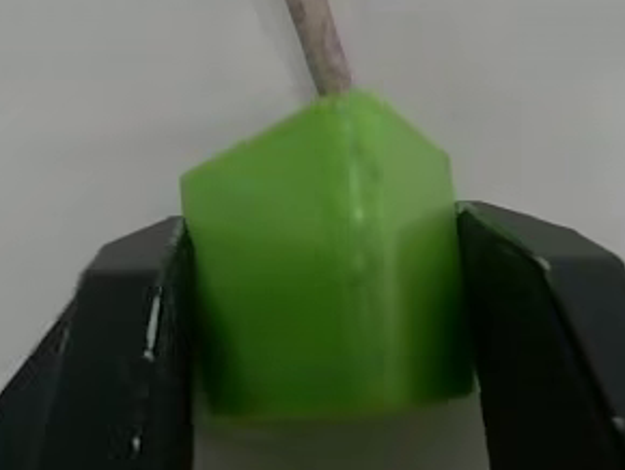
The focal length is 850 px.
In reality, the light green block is 2.8 cm wide.
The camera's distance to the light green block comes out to 7.9 cm.
